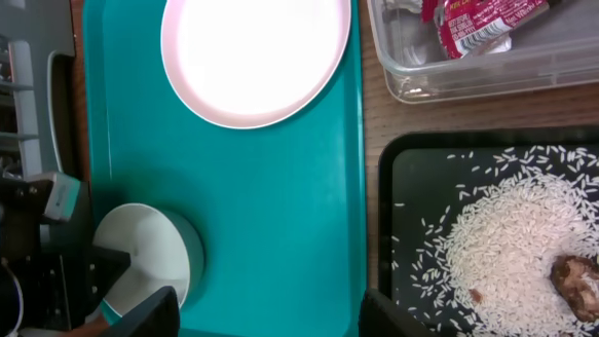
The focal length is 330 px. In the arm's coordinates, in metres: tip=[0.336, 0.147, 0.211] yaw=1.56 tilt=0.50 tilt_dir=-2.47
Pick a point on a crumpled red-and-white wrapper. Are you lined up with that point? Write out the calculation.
Crumpled red-and-white wrapper: at (476, 24)
Going straight down, the gripper lands at: (346, 212)
Gap right in the image ~ 0.087 m
Gap up in the image ~ 0.134 m
Image right, in the arm's axes = (cos(yaw), sin(yaw)) = (cos(1.56), sin(1.56)) = (0.011, 1.000)
Image up, in the arm's axes = (-sin(yaw), cos(yaw)) = (-1.000, 0.011)
Move = gap right * image right + gap up * image up = 0.087 * (0.011, 1.000) + 0.134 * (-1.000, 0.011) = (-0.133, 0.088) m
New position = tip + move = (0.336, 0.147) + (-0.133, 0.088) = (0.203, 0.235) m
Distance to move = sqrt((-0.133)**2 + 0.088**2) = 0.159 m
Lined up (within 0.02 m)? 0.159 >= 0.02, so no
